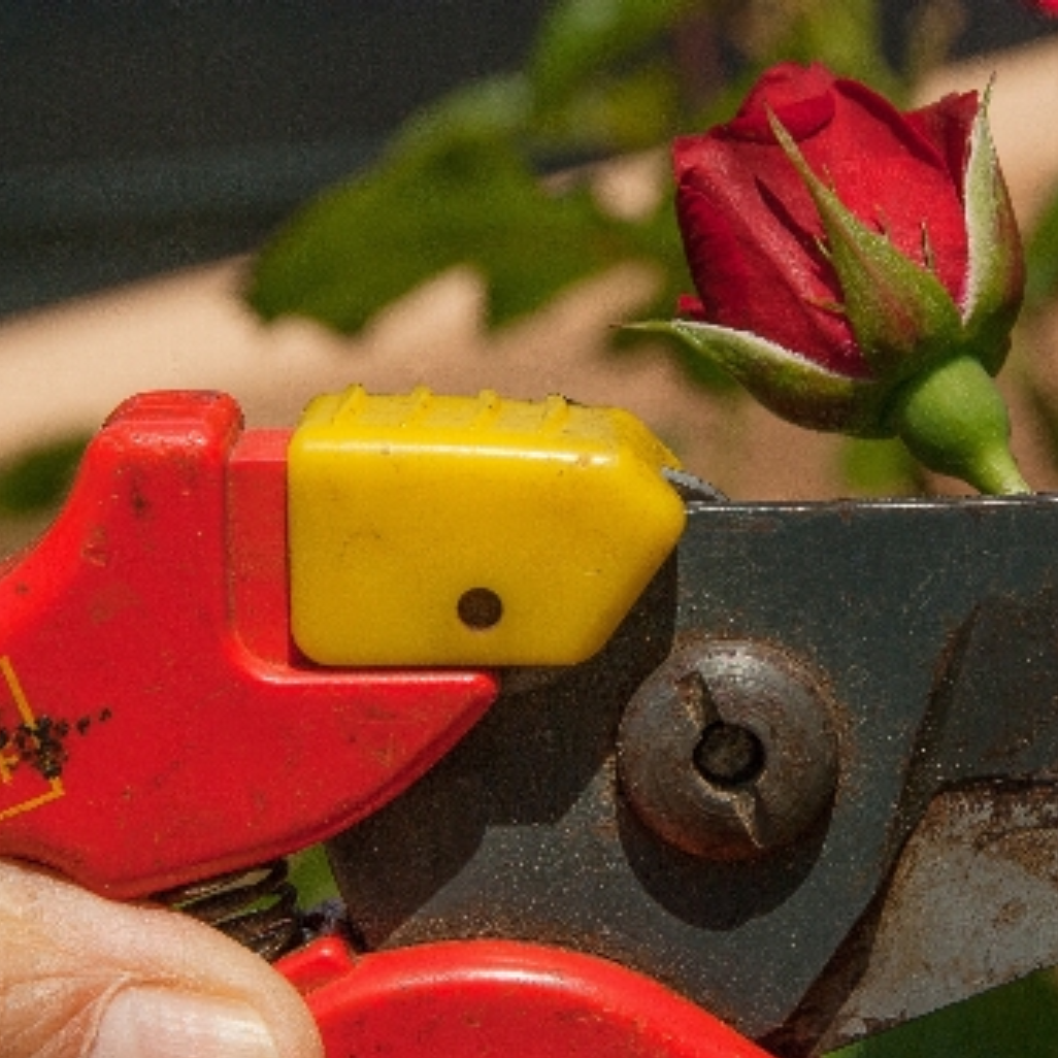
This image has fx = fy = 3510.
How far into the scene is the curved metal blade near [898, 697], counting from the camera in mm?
260 mm
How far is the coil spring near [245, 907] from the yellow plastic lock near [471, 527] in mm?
42 mm
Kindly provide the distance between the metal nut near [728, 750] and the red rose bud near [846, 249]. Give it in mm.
38 mm
